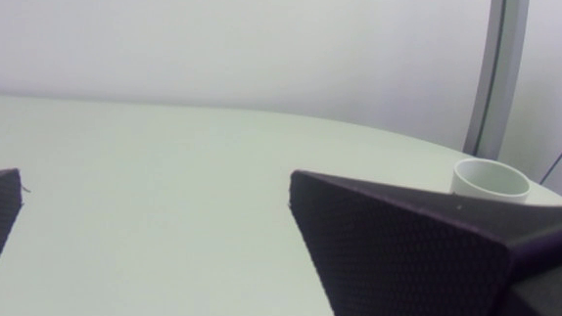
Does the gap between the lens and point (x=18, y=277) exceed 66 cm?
Nope.
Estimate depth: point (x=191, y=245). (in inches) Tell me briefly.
Point (x=191, y=245) has a depth from the camera of 16.1 in.
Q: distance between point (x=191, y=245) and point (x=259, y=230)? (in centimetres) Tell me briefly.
The vector from point (x=191, y=245) to point (x=259, y=230) has a length of 7.6 cm.
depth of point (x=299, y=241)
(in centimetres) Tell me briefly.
In this image, the depth of point (x=299, y=241) is roughly 44.4 cm.
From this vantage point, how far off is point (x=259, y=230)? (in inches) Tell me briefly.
Point (x=259, y=230) has a depth from the camera of 17.9 in.
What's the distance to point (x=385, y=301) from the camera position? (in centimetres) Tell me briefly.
Point (x=385, y=301) lies at roughly 8.1 cm from the camera.
